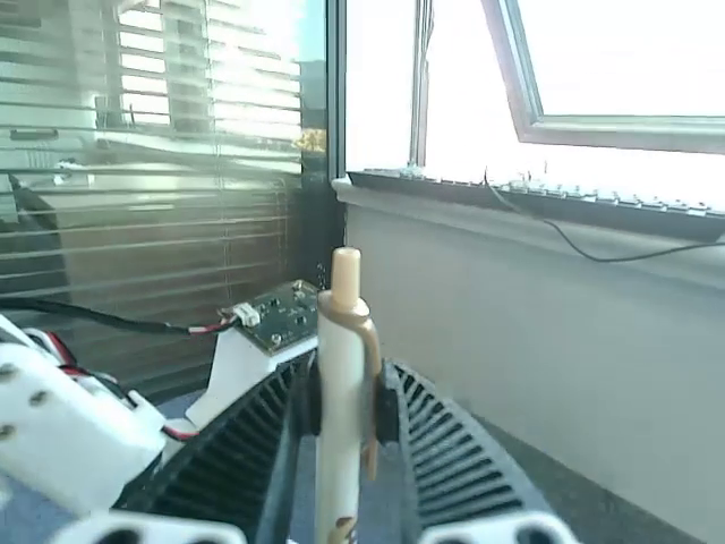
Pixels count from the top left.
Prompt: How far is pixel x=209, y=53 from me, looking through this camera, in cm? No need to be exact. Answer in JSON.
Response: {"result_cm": 67}

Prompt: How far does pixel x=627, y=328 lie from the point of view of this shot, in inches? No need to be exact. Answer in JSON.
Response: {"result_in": 19}

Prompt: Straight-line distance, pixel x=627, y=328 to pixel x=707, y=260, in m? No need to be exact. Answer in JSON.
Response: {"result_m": 0.11}

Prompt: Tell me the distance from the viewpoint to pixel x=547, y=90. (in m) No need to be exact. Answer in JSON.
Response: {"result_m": 0.97}

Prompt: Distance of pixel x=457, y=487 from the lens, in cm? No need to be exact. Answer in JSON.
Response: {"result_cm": 8}

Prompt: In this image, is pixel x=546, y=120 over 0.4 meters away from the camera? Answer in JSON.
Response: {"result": true}

